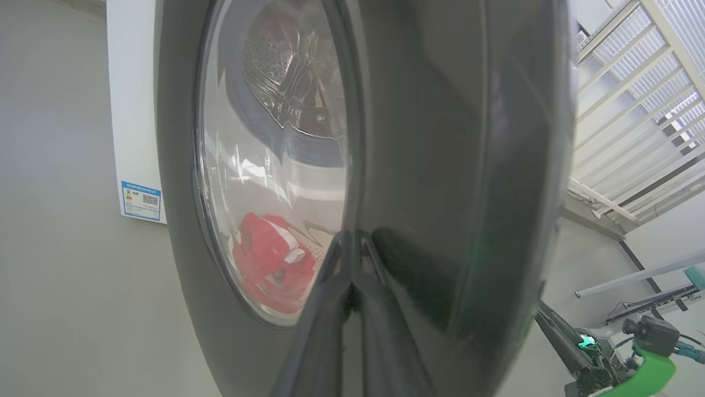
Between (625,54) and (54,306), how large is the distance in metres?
2.33

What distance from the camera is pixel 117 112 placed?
392 millimetres

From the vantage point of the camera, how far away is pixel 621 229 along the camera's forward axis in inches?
96.49

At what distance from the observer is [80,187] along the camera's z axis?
0.71 m

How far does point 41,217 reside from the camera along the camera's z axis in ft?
2.02

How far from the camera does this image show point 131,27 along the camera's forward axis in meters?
0.34

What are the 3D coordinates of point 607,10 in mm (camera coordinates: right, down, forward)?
(1133, -838, 1222)

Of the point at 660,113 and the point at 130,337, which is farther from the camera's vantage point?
the point at 660,113

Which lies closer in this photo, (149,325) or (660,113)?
(149,325)

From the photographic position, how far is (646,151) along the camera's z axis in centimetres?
187.0

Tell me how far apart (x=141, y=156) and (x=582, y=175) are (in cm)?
251.7

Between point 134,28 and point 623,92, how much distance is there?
2.18m

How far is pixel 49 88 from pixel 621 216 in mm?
3616

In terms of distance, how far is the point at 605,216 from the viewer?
2305mm

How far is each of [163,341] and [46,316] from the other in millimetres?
213

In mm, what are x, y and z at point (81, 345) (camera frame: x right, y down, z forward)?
(-507, 275, 490)

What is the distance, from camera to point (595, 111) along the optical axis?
1.62 meters

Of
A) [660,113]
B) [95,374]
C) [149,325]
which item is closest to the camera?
[95,374]

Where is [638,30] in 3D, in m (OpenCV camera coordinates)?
(1.369, -0.808, 1.298)

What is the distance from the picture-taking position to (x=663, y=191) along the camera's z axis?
2158mm

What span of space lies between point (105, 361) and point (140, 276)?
18.8 centimetres

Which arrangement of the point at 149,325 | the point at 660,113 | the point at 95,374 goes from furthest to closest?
the point at 660,113 → the point at 149,325 → the point at 95,374
